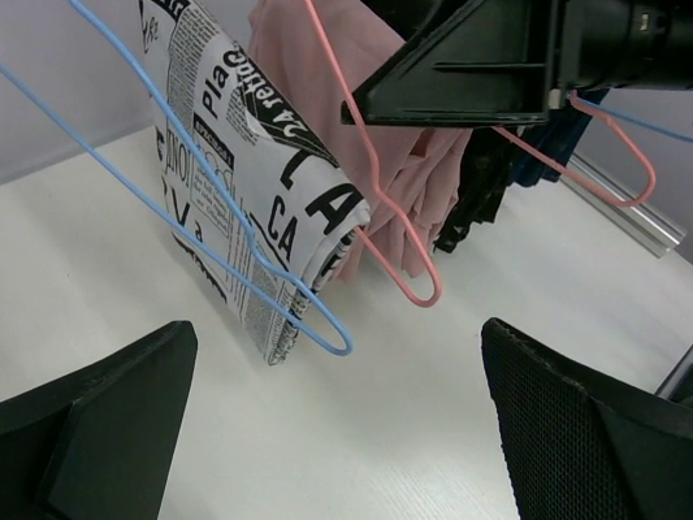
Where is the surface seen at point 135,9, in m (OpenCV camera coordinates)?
(-0.250, -0.297, 0.594)

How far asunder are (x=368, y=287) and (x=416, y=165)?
0.249 metres

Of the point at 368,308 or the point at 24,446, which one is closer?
the point at 24,446

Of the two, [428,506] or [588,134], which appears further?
[588,134]

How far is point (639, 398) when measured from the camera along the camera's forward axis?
89mm

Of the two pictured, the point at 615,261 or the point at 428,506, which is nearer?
the point at 428,506

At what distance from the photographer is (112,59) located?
0.621 meters

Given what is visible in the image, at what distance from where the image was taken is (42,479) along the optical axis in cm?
7.3

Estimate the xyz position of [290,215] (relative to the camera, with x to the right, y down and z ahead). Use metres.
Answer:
(-0.038, -0.030, 0.342)

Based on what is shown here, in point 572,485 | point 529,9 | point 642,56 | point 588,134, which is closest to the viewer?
point 572,485

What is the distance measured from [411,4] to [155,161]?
0.394 metres

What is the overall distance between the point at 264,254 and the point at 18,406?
0.310m

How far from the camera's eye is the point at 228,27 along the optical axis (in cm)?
69.8

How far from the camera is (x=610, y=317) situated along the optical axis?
2.255 feet

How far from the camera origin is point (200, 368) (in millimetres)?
537

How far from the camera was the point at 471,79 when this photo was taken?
0.772 feet

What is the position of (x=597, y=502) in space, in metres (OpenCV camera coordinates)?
(0.041, 0.040, 0.083)

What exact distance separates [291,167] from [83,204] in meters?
0.412

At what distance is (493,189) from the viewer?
53.1 cm

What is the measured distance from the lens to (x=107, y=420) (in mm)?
94

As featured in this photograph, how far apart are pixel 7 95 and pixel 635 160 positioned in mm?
866

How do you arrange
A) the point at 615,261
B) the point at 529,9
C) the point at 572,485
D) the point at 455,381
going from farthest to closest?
the point at 615,261
the point at 455,381
the point at 529,9
the point at 572,485

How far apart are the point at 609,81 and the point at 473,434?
16.08 inches
